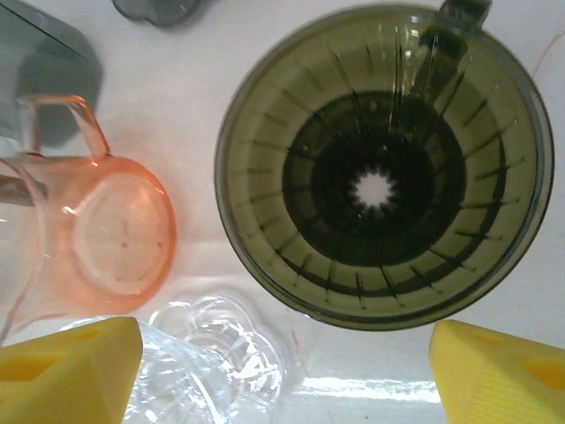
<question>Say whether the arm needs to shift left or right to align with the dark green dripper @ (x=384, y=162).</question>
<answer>It's right for the dark green dripper @ (x=384, y=162).</answer>
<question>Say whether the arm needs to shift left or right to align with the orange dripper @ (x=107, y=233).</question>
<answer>It's left for the orange dripper @ (x=107, y=233).</answer>
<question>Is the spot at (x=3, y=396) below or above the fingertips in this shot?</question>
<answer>In the shot, the spot at (x=3, y=396) is below the fingertips.</answer>
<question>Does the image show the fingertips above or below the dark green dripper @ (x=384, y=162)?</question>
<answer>In the image, the fingertips are below the dark green dripper @ (x=384, y=162).</answer>
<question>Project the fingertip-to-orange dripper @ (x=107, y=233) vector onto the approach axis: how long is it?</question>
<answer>The orange dripper @ (x=107, y=233): 135 millimetres.</answer>
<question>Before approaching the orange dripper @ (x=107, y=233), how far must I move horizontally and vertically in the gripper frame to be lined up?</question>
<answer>The gripper should go 122 millimetres left and 48 millimetres down.</answer>
